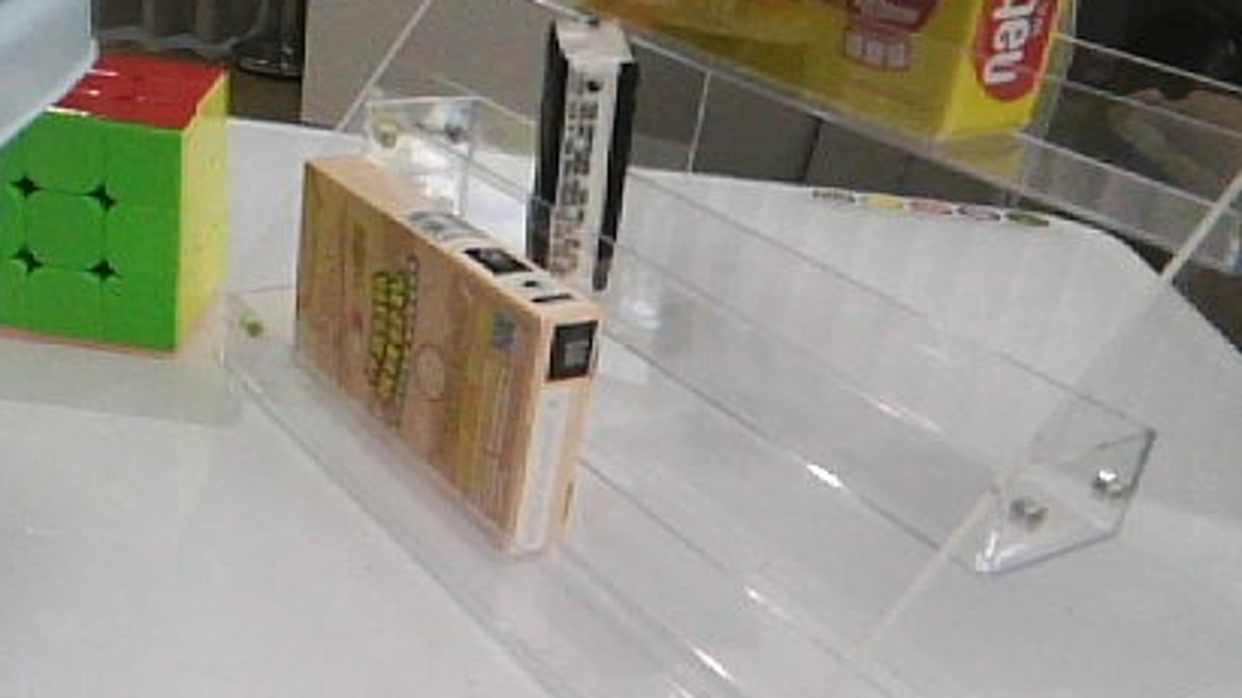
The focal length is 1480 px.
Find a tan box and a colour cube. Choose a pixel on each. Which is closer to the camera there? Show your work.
Tan box: at (457, 342), depth ~ 47.6 cm
Colour cube: at (113, 182), depth ~ 55.7 cm
Compare the depths: 47.6 < 55.7
Answer: tan box
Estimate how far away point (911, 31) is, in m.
0.419
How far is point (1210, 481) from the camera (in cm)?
58.8
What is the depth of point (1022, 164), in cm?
41.4
